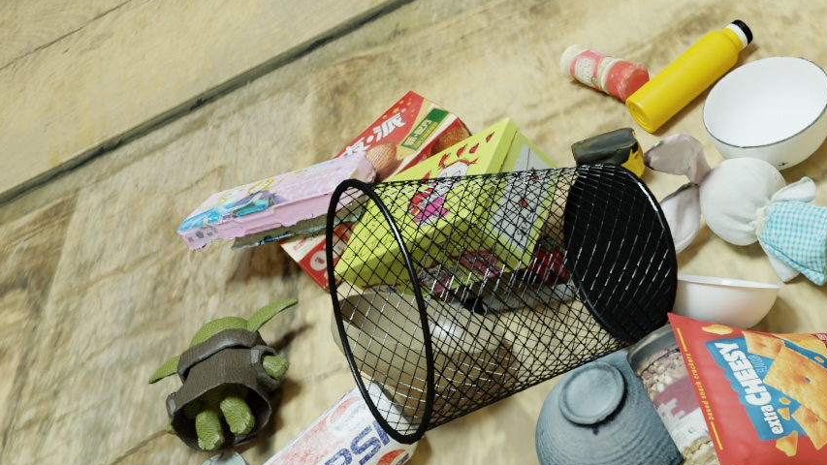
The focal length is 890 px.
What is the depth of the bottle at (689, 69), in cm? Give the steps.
Opposite edges: (634, 120), (748, 27)
True size parallel to the image plane ≈ 15.0 cm
Size in pixels = √((748 - 634)² + (120 - 27)²) = 147 px
Depth = focal length · true size / size in pixels = 890 · 15.0 / 147 = 90.8 cm
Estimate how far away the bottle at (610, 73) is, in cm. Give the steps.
Opposite edges: (562, 53), (640, 87)
True size parallel to the image plane ≈ 9.3 cm
Size in pixels = √((640 - 562)² + (87 - 53)²) = 85 px
Depth = focal length · true size / size in pixels = 890 · 9.3 / 85 = 97.4 cm
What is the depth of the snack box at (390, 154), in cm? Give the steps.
Opposite edges: (441, 106), (294, 260)
True size parallel to the image plane ≈ 24.0 cm
Size in pixels = √((441 - 294)² + (260 - 106)²) = 213 px
Depth = focal length · true size / size in pixels = 890 · 24.0 / 213 = 100.3 cm
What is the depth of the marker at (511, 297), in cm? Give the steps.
Opposite edges: (464, 308), (575, 290)
True size parallel to the image plane ≈ 10.6 cm
Size in pixels = √((575 - 464)² + (308 - 290)²) = 112 px
Depth = focal length · true size / size in pixels = 890 · 10.6 / 112 = 84.2 cm
